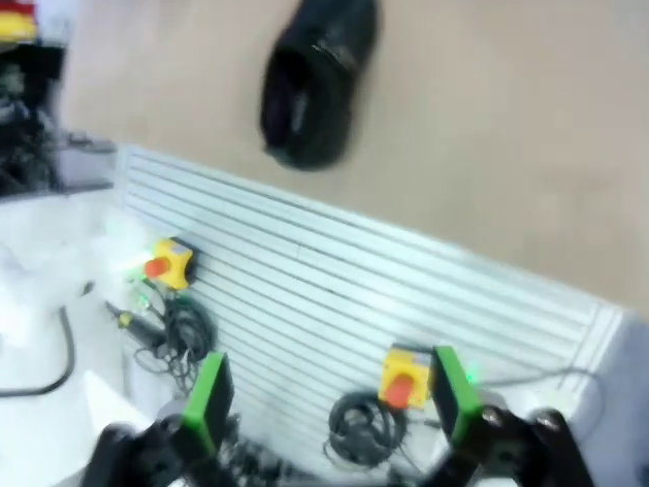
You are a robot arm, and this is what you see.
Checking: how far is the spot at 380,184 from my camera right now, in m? 0.411 m
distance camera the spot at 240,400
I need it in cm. 77.3 cm
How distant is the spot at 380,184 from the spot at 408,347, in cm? 29.9 cm
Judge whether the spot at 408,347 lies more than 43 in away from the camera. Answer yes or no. No
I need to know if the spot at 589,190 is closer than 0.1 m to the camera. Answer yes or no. No
